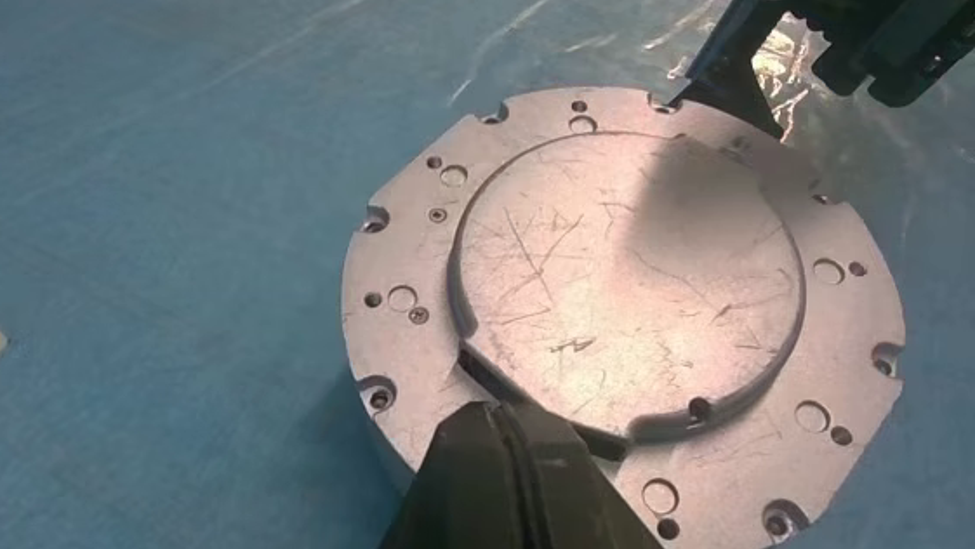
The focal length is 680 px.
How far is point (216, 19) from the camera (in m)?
0.26
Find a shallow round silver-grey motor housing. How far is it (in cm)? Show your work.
Location: (624, 261)
Opposite edges: (357, 232), (895, 398)
Apparent size = sqrt((895 - 357)**2 + (398 - 232)**2) = 563 px
Real size ~ 9.6 cm
Depth = focal length * real size / apparent size = 680 * 9.6 / 563 = 11.6 cm
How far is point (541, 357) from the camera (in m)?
0.11
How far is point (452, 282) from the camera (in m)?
0.12
